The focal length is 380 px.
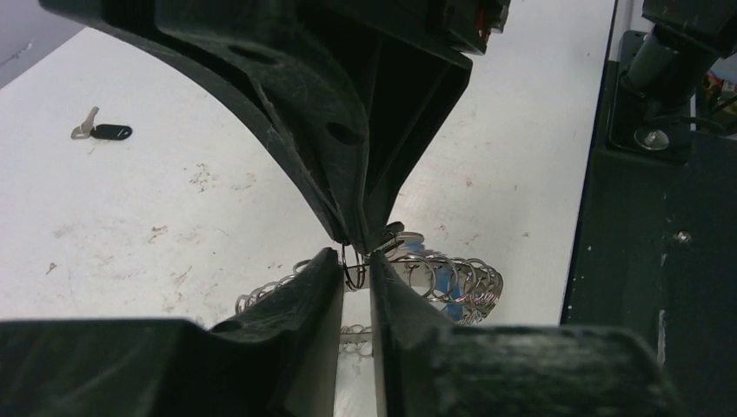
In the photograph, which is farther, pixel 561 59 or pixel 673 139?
pixel 561 59

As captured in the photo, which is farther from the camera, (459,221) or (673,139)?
(673,139)

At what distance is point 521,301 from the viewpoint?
293mm

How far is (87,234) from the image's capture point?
1.161 feet

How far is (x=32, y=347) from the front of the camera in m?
0.033

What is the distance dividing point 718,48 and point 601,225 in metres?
0.172

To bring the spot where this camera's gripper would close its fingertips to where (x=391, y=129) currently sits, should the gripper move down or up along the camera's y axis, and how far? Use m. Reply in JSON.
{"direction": "up", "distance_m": 0.042}

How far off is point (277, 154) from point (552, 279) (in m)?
0.266

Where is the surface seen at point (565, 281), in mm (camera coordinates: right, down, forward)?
(159, 54, 299)

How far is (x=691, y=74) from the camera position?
13.68 inches

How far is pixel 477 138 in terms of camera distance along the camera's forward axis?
1.263ft

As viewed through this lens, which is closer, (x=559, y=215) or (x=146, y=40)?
(x=146, y=40)

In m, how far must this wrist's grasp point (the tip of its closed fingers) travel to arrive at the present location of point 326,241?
0.186

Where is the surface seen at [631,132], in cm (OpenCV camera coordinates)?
(26.2, -8.0, 36.8)

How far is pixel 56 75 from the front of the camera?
48.9 cm

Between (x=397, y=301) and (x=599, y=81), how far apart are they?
450 millimetres

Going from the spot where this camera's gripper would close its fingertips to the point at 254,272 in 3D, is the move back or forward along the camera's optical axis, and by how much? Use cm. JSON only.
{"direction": "forward", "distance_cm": 17.1}

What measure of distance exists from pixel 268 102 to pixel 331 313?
0.062 metres

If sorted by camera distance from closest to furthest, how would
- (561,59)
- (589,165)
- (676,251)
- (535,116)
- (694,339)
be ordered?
(694,339), (676,251), (589,165), (535,116), (561,59)

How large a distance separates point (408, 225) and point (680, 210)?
0.236 m

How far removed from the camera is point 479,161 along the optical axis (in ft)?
1.211

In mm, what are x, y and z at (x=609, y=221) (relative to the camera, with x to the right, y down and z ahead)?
(212, 7, 324)

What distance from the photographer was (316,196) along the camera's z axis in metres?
0.126

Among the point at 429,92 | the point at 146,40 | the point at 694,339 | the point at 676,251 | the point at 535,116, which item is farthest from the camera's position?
the point at 535,116

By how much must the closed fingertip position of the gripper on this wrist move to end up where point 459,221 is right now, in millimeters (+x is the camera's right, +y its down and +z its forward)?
(88, -10, 186)

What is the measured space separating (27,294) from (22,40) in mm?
414

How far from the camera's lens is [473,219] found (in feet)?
1.099
